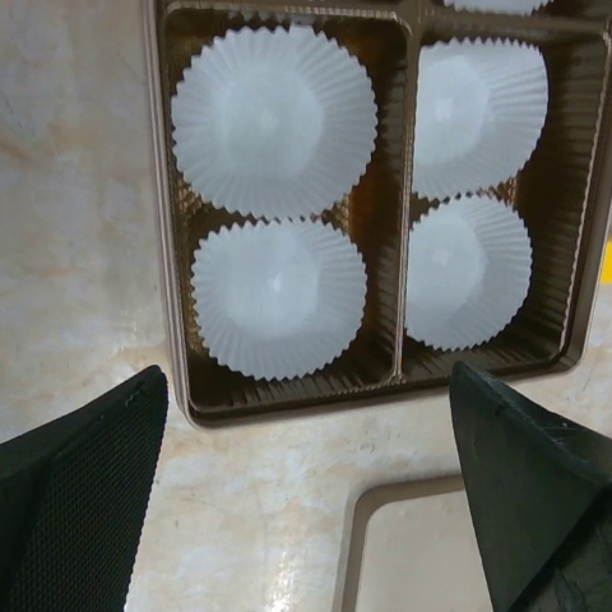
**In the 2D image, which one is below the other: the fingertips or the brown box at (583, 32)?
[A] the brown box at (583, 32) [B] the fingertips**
[B]

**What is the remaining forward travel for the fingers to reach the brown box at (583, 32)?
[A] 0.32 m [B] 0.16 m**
[B]

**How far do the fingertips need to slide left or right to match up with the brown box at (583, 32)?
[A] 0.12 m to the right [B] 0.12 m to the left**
[A]

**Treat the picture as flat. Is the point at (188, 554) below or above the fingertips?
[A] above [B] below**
[B]

